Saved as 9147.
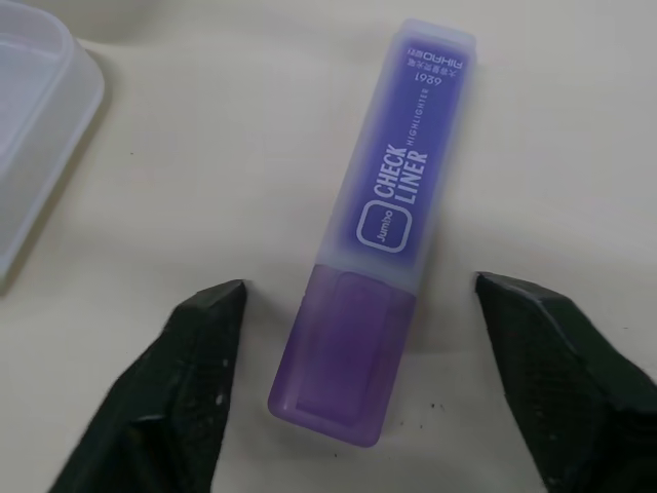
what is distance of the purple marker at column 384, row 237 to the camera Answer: 0.100m
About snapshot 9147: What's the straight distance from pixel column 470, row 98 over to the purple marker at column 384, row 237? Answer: 0.057m
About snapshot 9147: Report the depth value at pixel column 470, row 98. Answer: 0.122m
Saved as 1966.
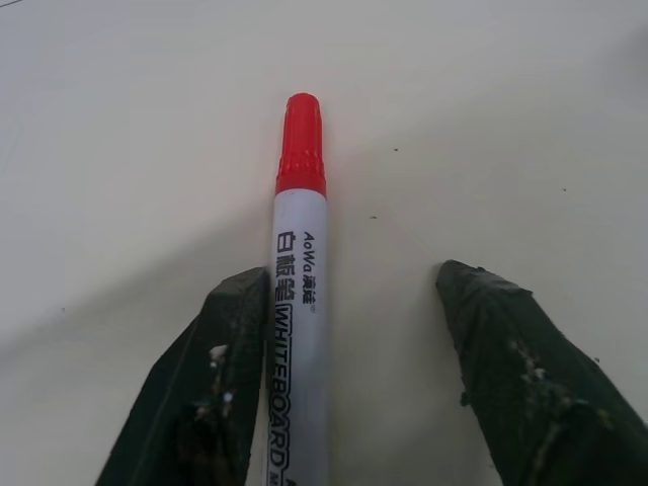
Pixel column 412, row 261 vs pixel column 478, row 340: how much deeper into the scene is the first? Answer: 0.029m
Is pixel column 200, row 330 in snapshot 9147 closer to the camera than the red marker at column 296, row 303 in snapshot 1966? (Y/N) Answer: Y
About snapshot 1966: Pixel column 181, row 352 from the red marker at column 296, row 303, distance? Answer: 0.032m
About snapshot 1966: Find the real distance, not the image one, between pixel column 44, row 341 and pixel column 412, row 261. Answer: 0.103m
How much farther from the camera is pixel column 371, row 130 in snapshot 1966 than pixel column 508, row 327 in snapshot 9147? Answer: 0.041m
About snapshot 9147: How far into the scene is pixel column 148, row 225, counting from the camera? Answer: 0.115m
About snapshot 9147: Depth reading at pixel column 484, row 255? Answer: 0.110m
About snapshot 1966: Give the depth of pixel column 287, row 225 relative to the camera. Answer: 0.104m
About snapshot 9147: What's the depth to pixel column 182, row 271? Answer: 0.111m
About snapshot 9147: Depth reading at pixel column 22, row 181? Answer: 0.107m
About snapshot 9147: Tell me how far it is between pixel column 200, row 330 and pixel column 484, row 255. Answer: 0.077m
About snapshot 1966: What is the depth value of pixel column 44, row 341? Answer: 0.107m
